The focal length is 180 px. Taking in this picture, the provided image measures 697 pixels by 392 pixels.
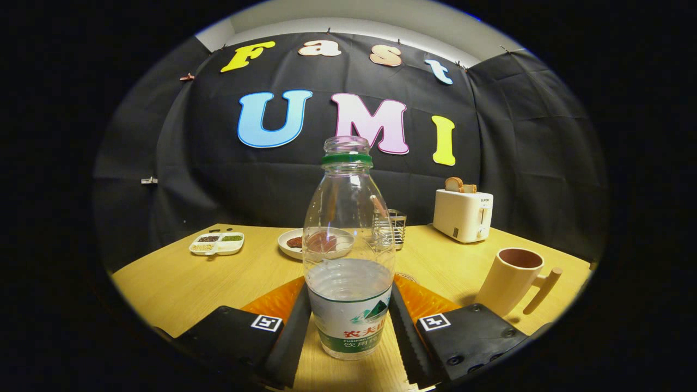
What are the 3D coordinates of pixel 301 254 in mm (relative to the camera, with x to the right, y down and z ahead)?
(-112, 125, 353)

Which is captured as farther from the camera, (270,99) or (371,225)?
(270,99)

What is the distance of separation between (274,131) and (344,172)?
24.15 inches

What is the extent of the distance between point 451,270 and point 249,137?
0.782 meters

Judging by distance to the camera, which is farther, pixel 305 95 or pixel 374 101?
pixel 374 101

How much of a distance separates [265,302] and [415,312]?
3.68 inches

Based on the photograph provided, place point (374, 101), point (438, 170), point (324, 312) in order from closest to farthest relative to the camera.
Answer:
point (324, 312) < point (374, 101) < point (438, 170)

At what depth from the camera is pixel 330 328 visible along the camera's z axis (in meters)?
0.097

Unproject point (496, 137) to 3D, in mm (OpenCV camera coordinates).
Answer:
(889, -465, 770)

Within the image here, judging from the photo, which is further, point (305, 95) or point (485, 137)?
point (485, 137)

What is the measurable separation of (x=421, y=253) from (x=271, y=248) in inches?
14.85

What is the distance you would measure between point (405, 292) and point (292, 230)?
43.9 centimetres

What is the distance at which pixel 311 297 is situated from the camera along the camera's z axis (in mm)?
102

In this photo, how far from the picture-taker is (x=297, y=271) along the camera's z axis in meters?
0.313

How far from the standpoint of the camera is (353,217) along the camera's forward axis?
0.316ft

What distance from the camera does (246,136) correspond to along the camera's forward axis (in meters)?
0.542

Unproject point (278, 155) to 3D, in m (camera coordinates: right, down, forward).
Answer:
(-0.270, -0.197, 0.583)

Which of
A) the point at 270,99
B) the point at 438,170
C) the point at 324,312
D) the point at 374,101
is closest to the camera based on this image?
the point at 324,312

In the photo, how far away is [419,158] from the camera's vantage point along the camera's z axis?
2.382 feet

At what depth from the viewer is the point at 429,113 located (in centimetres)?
72.4

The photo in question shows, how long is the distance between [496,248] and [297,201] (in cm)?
68.8

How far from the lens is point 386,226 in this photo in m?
0.104

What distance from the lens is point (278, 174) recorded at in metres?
0.591
